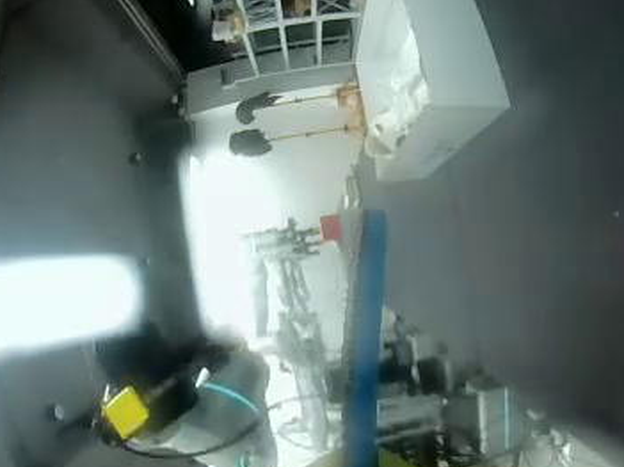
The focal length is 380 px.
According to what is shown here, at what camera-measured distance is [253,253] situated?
1.765m

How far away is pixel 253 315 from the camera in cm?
165.7

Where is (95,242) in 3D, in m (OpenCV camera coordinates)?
(-2.365, -0.024, 3.617)

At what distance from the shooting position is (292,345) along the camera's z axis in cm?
159.6

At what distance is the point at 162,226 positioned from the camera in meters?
5.094

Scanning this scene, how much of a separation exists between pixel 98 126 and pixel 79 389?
276.2cm

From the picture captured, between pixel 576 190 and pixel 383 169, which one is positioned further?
pixel 383 169

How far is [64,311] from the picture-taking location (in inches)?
81.96

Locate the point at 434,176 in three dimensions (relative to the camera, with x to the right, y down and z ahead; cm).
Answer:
(23.0, -11.6, 69.3)

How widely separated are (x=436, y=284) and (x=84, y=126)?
13.230 ft

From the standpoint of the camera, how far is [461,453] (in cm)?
178.9

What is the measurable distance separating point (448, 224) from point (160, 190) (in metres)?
5.147

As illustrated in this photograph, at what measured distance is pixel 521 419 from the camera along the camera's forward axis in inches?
62.57

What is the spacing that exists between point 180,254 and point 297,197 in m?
1.801

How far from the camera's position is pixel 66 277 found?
2.150 m

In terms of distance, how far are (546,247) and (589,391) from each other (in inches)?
6.25

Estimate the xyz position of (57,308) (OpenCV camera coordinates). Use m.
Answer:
(-1.686, 0.376, 2.024)

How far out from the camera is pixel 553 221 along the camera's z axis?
0.324 metres

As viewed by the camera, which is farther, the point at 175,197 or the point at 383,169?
the point at 175,197

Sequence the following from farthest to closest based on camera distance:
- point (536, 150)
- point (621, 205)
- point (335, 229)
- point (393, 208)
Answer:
1. point (335, 229)
2. point (393, 208)
3. point (536, 150)
4. point (621, 205)

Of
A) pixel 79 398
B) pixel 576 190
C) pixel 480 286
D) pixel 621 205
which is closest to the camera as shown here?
pixel 621 205

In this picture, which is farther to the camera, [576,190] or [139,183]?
[139,183]

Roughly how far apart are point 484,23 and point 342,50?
17.551 ft
